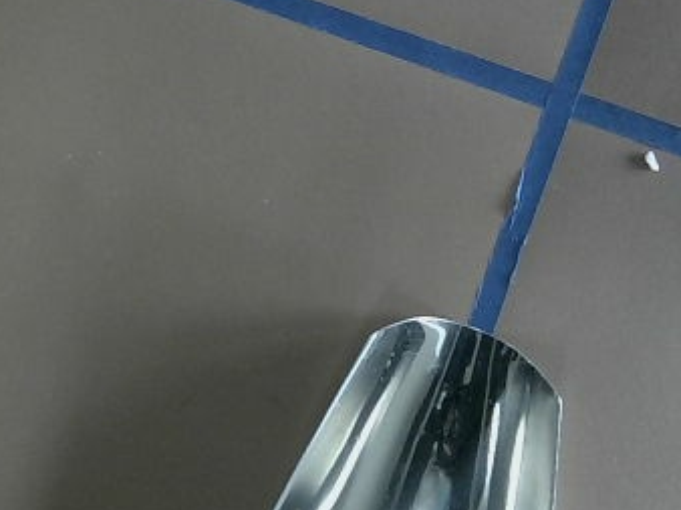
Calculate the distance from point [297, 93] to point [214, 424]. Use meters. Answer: approximately 0.125 m
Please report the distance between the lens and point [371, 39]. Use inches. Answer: approximately 13.6 in
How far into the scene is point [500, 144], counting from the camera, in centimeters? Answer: approximately 34.0 cm
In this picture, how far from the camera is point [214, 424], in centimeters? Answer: approximately 34.4 cm
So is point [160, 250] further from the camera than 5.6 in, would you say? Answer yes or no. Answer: yes
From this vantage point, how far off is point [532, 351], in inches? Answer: approximately 13.3 in
